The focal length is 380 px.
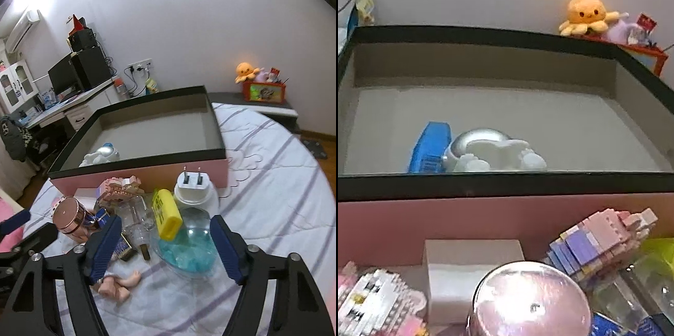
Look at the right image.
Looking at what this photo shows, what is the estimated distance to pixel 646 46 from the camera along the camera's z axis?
1.29m

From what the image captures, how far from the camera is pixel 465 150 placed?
196 millimetres

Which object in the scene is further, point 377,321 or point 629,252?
point 629,252

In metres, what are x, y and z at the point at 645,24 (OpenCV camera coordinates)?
(0.544, -0.567, 1.339)

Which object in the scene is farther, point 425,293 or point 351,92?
point 351,92

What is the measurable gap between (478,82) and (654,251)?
0.25m

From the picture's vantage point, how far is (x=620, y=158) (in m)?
0.30

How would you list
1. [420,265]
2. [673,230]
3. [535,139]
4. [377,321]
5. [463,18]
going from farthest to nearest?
[463,18] > [535,139] > [673,230] > [420,265] > [377,321]

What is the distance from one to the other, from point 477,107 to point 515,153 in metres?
0.15

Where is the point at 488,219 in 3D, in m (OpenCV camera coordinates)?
(-0.009, 0.025, 0.184)

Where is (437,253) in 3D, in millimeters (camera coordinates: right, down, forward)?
(-32, 40, 175)

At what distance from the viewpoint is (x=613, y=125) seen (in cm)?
35.1

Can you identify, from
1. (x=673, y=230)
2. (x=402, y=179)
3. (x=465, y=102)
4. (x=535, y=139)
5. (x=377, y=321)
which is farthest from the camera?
(x=465, y=102)

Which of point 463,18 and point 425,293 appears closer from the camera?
point 425,293

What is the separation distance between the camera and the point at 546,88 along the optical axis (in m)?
0.39

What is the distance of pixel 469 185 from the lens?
6.83 inches

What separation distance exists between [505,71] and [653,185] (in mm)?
229

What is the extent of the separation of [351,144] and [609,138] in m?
0.22

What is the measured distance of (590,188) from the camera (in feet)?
0.62

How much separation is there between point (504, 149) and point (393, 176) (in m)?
0.06

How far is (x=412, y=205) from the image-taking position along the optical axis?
17.0 centimetres

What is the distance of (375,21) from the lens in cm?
130.8

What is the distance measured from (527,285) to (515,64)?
289 mm
